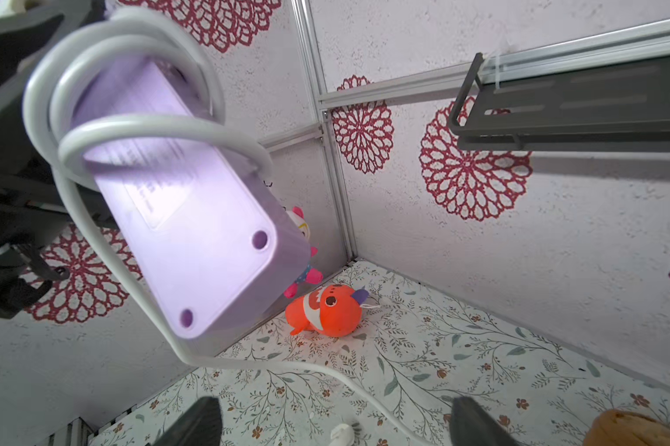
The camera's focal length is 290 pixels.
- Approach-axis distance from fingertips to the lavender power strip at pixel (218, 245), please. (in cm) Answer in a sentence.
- The forward distance from the fingertips along the gripper's pointing direction to the lavender power strip at pixel (218, 245) is 2.6 cm.
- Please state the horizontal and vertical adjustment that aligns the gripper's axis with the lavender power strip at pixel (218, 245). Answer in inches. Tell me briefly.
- Shift 1.6 in left and 1.7 in up.
